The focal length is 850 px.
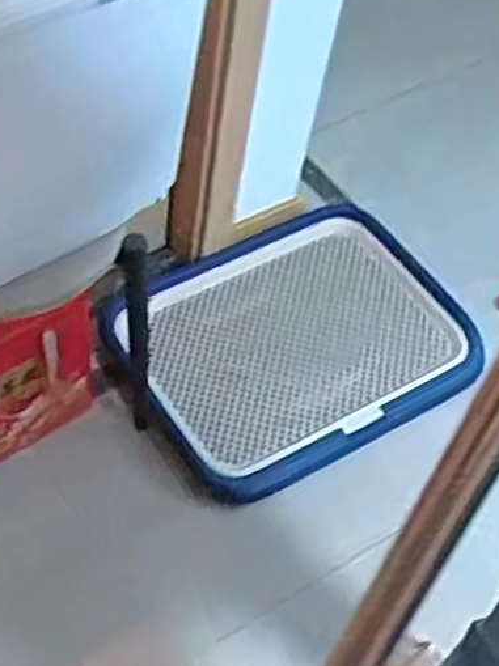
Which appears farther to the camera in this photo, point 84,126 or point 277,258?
point 277,258

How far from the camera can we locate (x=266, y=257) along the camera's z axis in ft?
5.281

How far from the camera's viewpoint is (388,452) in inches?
54.67

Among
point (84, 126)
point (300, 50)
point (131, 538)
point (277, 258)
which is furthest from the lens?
point (277, 258)

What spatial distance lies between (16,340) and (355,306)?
662 mm

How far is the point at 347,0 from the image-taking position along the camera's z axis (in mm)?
1403

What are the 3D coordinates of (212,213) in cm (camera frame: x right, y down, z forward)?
(-7.1, -21.0, 157.7)

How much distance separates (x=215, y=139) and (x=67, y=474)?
0.614m

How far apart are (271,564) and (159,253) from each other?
2.032 ft

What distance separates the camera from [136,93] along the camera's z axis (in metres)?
0.915

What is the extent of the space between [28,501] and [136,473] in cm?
18.7

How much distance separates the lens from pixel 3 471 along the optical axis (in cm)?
130.1

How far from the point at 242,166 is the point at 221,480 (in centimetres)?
55.5

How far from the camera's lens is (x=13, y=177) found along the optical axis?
0.863m

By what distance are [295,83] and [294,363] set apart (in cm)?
45.2

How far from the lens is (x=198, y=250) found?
162.1 centimetres

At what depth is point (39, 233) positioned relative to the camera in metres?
0.953

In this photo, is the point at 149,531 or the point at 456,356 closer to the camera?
the point at 149,531

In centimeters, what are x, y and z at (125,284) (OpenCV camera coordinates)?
(-21.0, -7.8, 142.5)

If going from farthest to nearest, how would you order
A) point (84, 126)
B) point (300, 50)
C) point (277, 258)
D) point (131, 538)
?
point (277, 258)
point (300, 50)
point (131, 538)
point (84, 126)

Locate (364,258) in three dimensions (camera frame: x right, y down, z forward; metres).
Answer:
(0.205, -0.130, 1.626)

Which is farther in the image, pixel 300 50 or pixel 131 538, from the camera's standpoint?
pixel 300 50

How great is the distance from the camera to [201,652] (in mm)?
1194
